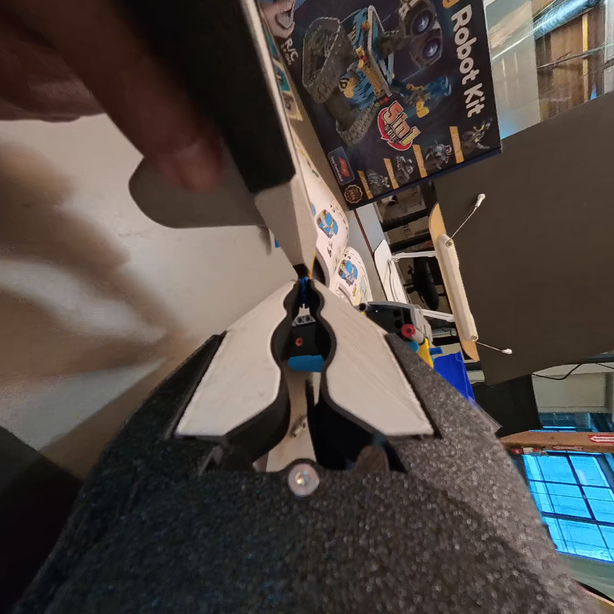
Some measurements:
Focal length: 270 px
<question>What depth does the camera see the spot at pixel <25, 360> at in centimetres?</question>
<answer>Approximately 10 centimeters.</answer>
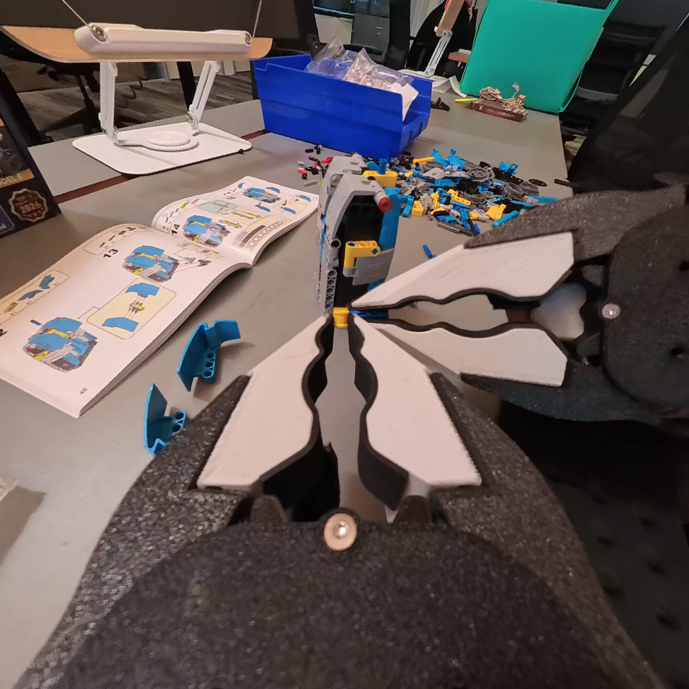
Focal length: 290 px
<question>What depth does the camera see the spot at pixel <313, 359> at in centimetres?</question>
<answer>Approximately 10 centimeters.</answer>
